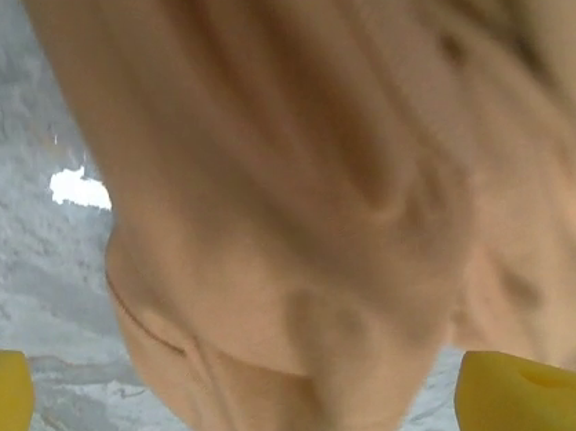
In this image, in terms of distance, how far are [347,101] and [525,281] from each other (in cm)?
8.5

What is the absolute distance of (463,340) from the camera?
183 millimetres

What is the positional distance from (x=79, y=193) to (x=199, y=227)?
0.117 feet

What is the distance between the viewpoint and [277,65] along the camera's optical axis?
12.3cm

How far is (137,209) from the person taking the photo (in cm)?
12.9

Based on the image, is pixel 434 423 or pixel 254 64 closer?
pixel 254 64

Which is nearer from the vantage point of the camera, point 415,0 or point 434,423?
point 415,0

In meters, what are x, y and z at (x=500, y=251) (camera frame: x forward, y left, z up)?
(0.162, -0.060, -0.010)

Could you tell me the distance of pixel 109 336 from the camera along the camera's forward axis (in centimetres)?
16.1

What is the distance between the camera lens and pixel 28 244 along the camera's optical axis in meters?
0.141

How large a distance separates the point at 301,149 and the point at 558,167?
0.077m

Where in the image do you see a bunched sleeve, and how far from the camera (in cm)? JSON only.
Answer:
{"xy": [312, 262], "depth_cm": 13.3}

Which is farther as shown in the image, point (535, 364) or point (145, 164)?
point (145, 164)

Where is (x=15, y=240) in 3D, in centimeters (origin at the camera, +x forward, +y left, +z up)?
(14.0, 7.3, -0.7)

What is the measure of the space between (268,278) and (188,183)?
0.099ft

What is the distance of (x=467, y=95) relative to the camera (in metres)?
0.141

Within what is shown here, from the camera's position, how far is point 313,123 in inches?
5.05

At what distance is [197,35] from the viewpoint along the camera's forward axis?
117 millimetres
